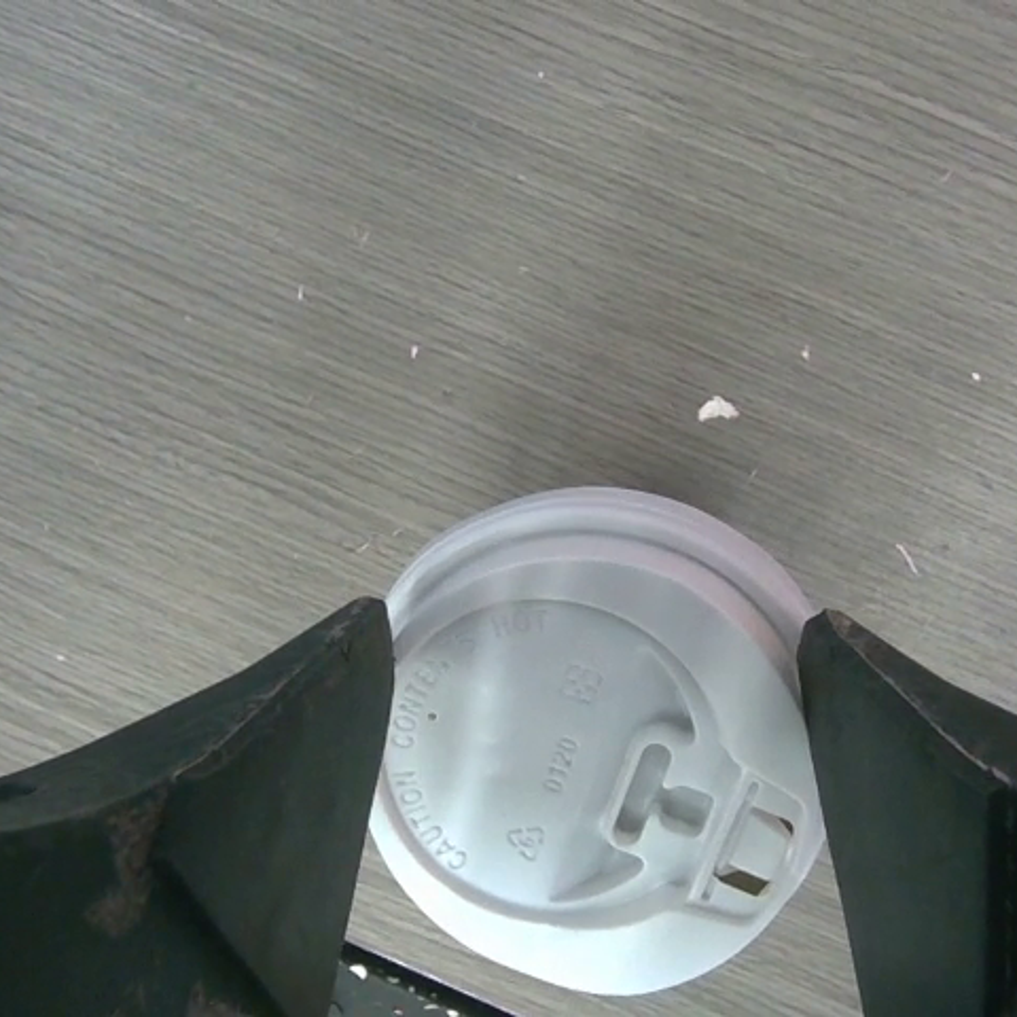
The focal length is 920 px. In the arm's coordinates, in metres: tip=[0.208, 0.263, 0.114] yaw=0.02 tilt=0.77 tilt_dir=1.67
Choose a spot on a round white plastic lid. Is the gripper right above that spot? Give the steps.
Round white plastic lid: at (596, 825)
Where the gripper would land: (595, 631)
Offset right in the picture ≈ 0.000 m
Offset up in the picture ≈ -0.034 m
Picture right, in the arm's axes = (cos(yaw), sin(yaw)) = (cos(0.02), sin(0.02)) = (1.000, 0.020)
Picture up, in the arm's axes = (-sin(yaw), cos(yaw)) = (-0.020, 1.000)
Move = offset right * picture right + offset up * picture up = 0.000 * (1.000, 0.020) + (-0.034) * (-0.020, 1.000) = (0.001, -0.034) m
Goal = tip + move = (0.208, 0.263) + (0.001, -0.034) = (0.209, 0.229) m
Length of the move = sqrt(0.001^2 + (-0.034)^2) = 0.034 m
Lined up (within 0.02 m)? 0.034 >= 0.02, so no
